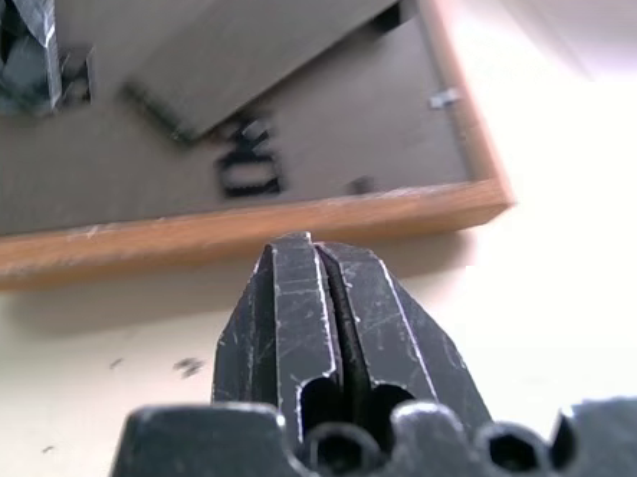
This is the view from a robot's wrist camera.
* **sensor-to-point at (338, 203) distance:** 17.6cm
* **range to the point at (309, 15):** 19.1cm
* **point-to-point distance the point at (505, 186)–the point at (216, 170):** 9.6cm
* **the point at (6, 221) z distance from camera:** 15.0cm
* **greater camera distance (the point at (505, 186), the point at (376, 364)):** the point at (505, 186)
